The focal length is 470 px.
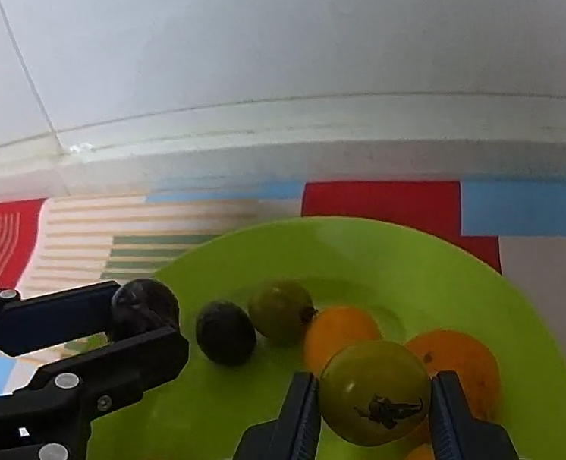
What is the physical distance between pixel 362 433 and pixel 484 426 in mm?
32

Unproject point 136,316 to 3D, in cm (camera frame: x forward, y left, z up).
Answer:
(15.5, 5.2, -2.9)

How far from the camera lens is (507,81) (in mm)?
210

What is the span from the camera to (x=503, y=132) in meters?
0.219

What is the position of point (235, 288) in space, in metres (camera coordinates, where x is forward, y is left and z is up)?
(0.221, 0.023, -0.028)

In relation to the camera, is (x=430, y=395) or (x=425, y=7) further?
(x=425, y=7)

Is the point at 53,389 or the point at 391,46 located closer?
the point at 53,389

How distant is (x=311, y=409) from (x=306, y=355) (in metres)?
0.073

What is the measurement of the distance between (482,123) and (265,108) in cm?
11.9

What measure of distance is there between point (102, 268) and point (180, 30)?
0.480 feet

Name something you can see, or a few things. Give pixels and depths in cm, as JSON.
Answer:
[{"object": "green fruit", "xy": [281, 311], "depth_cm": 19.1}, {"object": "green tomato", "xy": [375, 392], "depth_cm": 10.2}]

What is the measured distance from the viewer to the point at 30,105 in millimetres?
294

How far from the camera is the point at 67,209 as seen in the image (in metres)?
0.314

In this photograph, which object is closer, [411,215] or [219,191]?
[411,215]

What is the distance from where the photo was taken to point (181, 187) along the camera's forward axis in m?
0.290

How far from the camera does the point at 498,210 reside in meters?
0.223

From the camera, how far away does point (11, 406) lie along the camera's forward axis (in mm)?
97

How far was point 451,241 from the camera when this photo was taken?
223 millimetres
